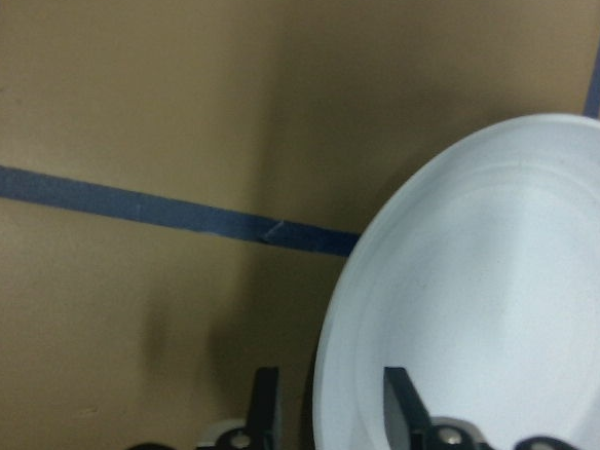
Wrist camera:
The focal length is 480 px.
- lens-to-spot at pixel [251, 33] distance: 168 mm
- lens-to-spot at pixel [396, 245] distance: 188 mm
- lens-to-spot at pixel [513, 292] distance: 211 mm
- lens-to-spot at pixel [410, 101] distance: 192 mm
